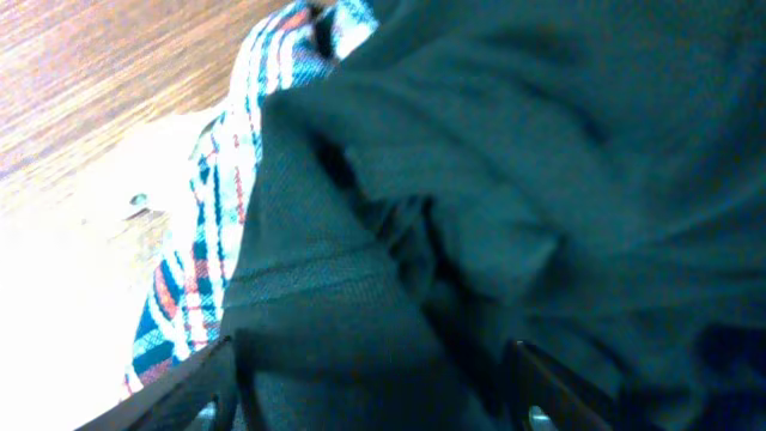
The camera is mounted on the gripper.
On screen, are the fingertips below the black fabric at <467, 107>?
yes

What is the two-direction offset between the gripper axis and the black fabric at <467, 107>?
1.8cm right, 5.8cm up

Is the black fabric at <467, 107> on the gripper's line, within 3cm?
no

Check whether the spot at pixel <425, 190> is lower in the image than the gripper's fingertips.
no

